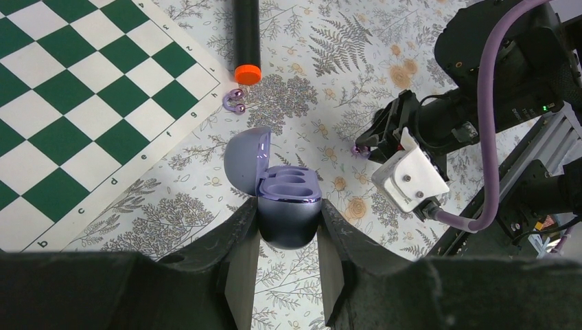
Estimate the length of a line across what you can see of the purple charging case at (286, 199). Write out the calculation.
True span ~ 5.4 cm
Edges: (245, 130), (310, 240)
Apparent span = sqrt((310 - 245)**2 + (240 - 130)**2) = 128 px
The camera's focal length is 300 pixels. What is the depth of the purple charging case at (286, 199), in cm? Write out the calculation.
Distance from the camera = focal length * true span / apparent span = 300 * 5.4 / 128 = 12.7 cm
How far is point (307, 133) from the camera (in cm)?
39.6
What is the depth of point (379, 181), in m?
0.26
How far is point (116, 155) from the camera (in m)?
0.30
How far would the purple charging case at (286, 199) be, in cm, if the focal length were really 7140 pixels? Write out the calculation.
Distance from the camera = focal length * true span / apparent span = 7140 * 5.4 / 128 = 301.2 cm
